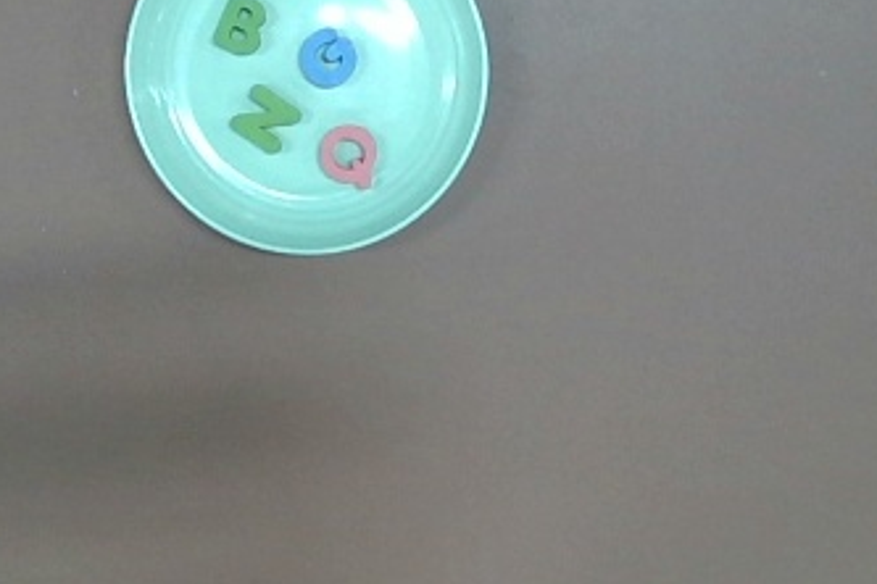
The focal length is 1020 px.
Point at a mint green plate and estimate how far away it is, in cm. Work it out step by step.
Location: (304, 43)
Edge pixels: (127, 71), (485, 71)
Apparent size = 485 - 127 = 358 px
True size ≈ 19.6 cm
Distance from the camera = focal length × true size / apparent size = 1020 × 19.6 / 358 = 55.8 cm
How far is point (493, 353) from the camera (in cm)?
60.3
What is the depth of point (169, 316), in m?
0.599
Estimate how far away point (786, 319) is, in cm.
60.1
